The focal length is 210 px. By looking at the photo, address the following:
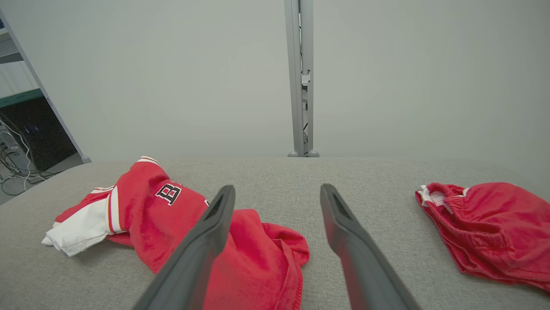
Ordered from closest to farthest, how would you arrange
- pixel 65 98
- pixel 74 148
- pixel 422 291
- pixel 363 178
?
1. pixel 422 291
2. pixel 363 178
3. pixel 65 98
4. pixel 74 148

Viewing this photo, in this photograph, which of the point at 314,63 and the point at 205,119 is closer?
the point at 314,63

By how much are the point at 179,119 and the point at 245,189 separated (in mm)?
562

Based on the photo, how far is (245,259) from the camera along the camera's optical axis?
17.8cm

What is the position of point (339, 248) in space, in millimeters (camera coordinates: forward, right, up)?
(80, 25, -29)

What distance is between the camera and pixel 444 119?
61.3 cm

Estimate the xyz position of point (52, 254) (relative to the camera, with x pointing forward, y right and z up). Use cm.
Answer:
(27.6, -30.3, -11.2)

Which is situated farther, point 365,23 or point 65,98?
point 65,98

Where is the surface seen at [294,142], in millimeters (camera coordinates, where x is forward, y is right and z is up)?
(752, 72, 105)

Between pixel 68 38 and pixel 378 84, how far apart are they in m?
1.019

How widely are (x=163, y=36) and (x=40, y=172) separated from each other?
1.646 m

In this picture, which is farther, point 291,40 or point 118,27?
point 118,27

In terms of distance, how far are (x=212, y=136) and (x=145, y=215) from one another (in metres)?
0.566

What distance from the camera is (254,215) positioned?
0.798 ft

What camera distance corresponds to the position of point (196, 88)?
2.315 ft

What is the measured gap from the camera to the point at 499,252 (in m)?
0.176

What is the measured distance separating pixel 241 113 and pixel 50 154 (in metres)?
1.800

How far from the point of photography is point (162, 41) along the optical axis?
64.4cm

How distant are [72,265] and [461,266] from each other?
44.6 cm

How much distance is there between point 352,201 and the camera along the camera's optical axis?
306 mm

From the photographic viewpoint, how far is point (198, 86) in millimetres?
701

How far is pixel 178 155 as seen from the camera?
86.8 cm

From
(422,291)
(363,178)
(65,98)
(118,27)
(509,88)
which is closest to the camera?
(422,291)
